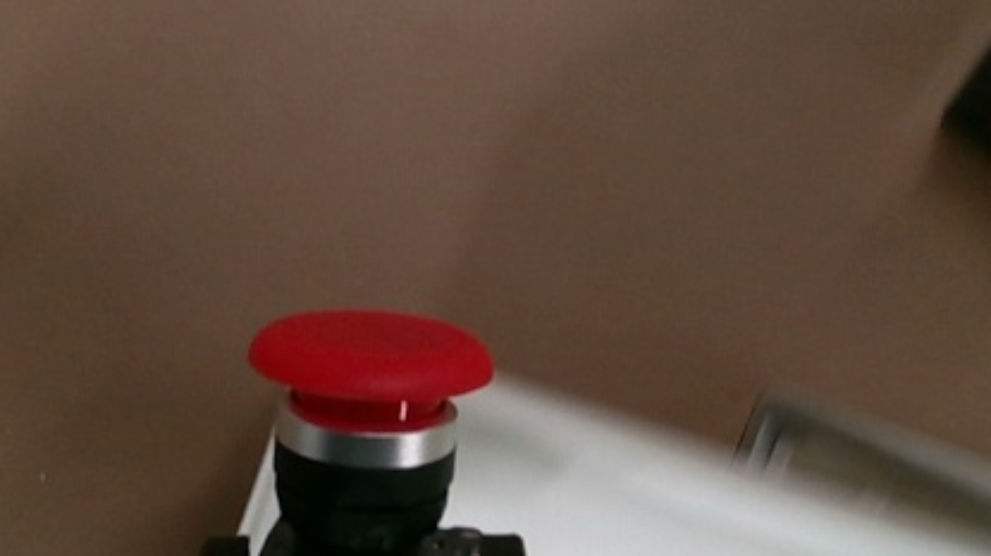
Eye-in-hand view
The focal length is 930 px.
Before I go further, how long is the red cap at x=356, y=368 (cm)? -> roughly 3.5 centimeters
